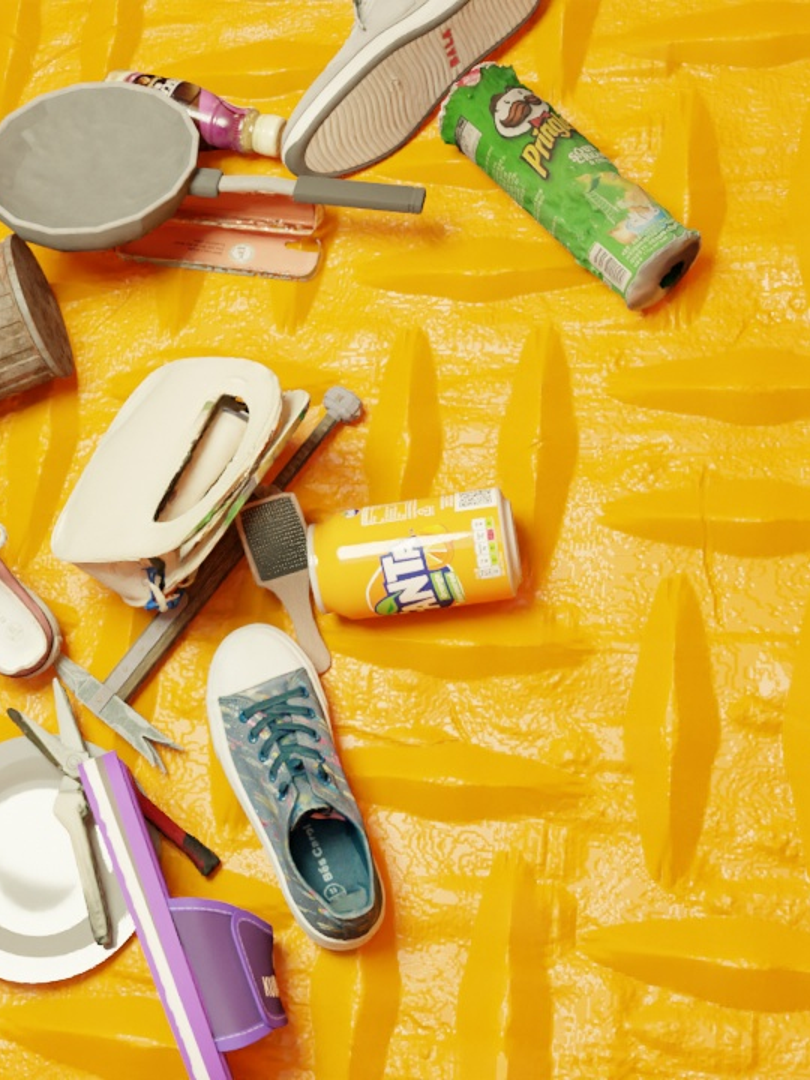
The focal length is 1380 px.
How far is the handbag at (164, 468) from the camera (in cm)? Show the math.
Opposite edges: (251, 360), (103, 586)
Physical span ≈ 19.5 cm
Span in the image = √((251 − 103)² + (586 − 360)²) = 270 px
Distance = focal length × physical span ÷ span in the image = 1380 × 19.5 ÷ 270 = 99.7 cm
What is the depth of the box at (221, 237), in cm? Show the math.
Opposite edges: (118, 248), (315, 272)
Physical span ≈ 16.4 cm
Span in the image = √((315 − 118)² + (272 − 248)²) = 198 px
Distance = focal length × physical span ÷ span in the image = 1380 × 16.4 ÷ 198 = 114.3 cm
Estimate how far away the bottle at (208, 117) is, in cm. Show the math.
Opposite edges: (107, 77), (280, 143)
Physical span ≈ 15.6 cm
Span in the image = √((280 − 107)² + (143 − 77)²) = 185 px
Distance = focal length × physical span ÷ span in the image = 1380 × 15.6 ÷ 185 = 116.4 cm
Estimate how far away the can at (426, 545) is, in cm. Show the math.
Opposite edges: (308, 572), (516, 541)
Physical span ≈ 15.0 cm
Span in the image = √((516 − 308)² + (572 − 541)²) = 210 px
Distance = focal length × physical span ÷ span in the image = 1380 × 15.0 ÷ 210 = 98.6 cm
